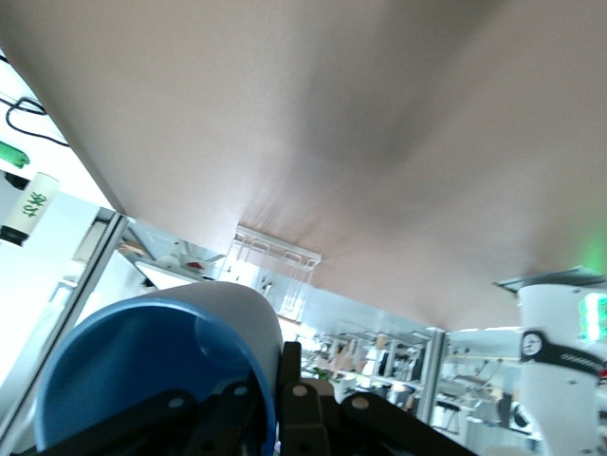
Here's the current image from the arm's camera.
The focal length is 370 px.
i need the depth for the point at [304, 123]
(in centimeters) The point at [304, 123] appears at a camera distance of 46.5 centimeters.
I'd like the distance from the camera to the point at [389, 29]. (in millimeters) Looking through the camera, the point at [389, 29] is about 312 millimeters away.
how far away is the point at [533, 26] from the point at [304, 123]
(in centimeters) The distance separating the point at [304, 123] and the point at [533, 26] is roughly 25.8 centimeters.
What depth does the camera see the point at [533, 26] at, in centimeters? The camera sees the point at [533, 26] at a depth of 27.3 centimeters.
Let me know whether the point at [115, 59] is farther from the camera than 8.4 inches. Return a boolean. True
